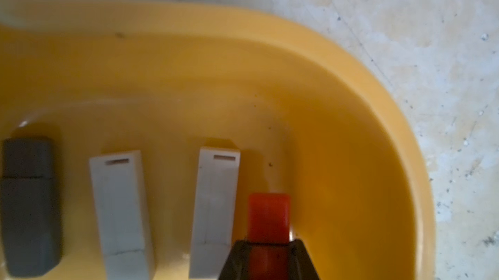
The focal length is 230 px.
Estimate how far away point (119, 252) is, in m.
0.102
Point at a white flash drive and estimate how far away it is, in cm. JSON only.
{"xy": [217, 212], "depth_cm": 10.5}
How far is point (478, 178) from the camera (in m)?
0.132
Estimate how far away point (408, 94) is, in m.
0.123
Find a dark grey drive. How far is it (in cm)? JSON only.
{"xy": [29, 208], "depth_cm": 9.5}
